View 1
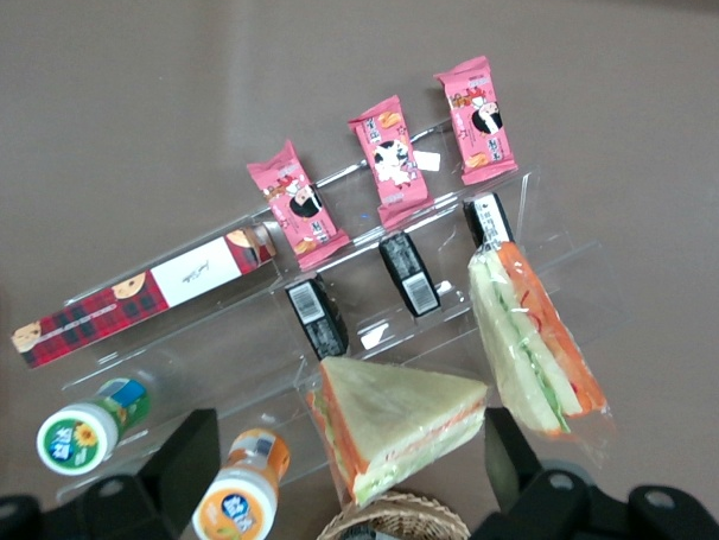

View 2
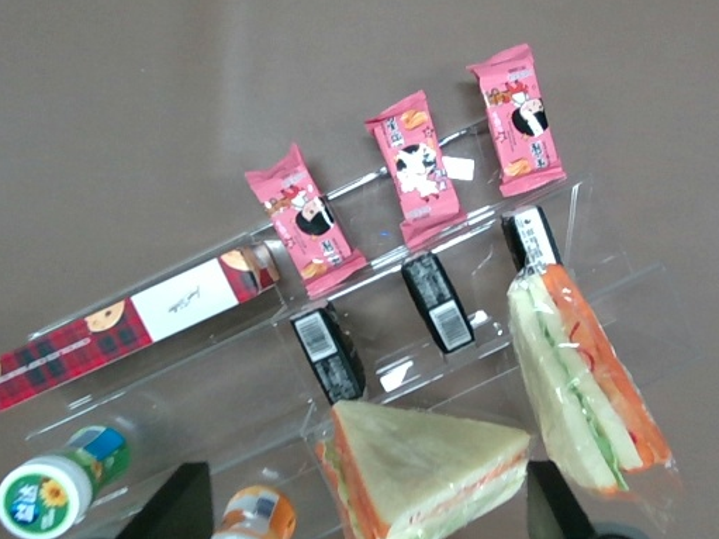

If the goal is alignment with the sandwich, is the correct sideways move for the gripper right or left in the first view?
right
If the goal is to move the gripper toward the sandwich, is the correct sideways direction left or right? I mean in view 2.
right
